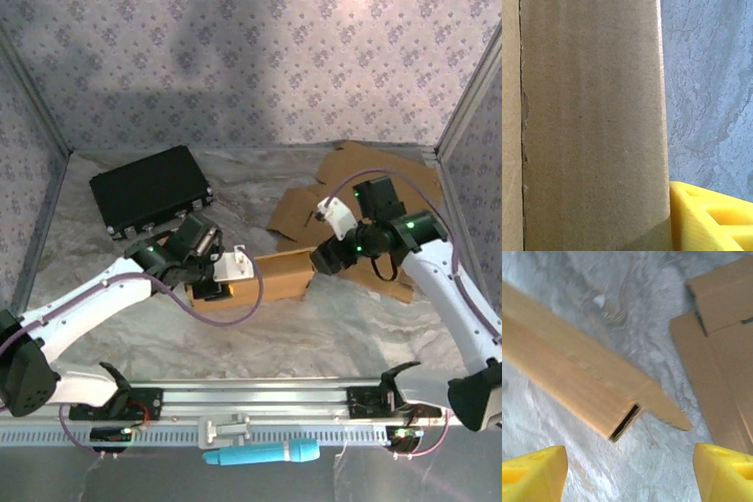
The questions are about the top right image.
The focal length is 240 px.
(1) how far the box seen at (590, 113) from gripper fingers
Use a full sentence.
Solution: Measured at the fingertips, my distance to the box seen at (590, 113) is 1.5in.
